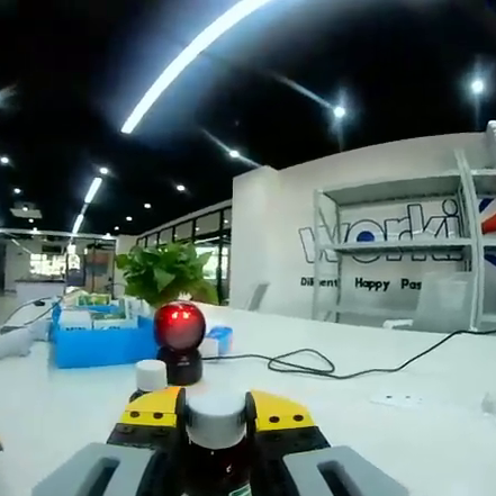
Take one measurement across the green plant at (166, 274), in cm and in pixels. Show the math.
Physical size ≈ 26.1 cm
Endpoints: (125, 277), (202, 272)
Size in pixels = sqrt((202 - 125)^2 + (277 - 272)^2) = 77 px
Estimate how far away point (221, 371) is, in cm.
42.7
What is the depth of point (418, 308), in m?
1.164
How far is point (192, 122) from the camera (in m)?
2.559
